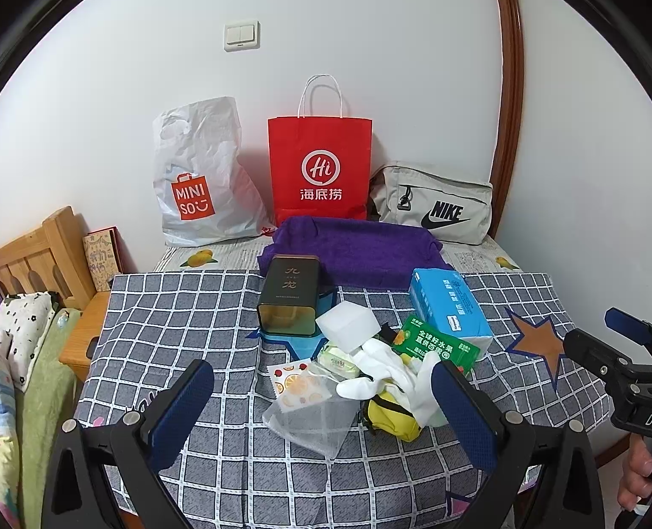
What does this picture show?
It shows robot grippers on either side of a cloth-covered table with assorted packages piled on it and shopping bags standing at the back.
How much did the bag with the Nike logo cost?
The photo can't tell me its price.
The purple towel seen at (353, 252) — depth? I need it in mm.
552 millimeters
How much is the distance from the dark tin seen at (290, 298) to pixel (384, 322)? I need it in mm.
155 millimeters
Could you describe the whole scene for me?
A table covered with a checked cloth holds a loose pile of boxes, packets and plastic items, with a folded purple cloth behind them. Three bags stand at the back against a white wall, and part of a bed with a wooden headboard shows on the left. Dark robotic grippers reach in from both sides.
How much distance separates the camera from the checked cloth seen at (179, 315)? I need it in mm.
380 millimeters
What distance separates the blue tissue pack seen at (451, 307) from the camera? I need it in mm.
337 millimeters
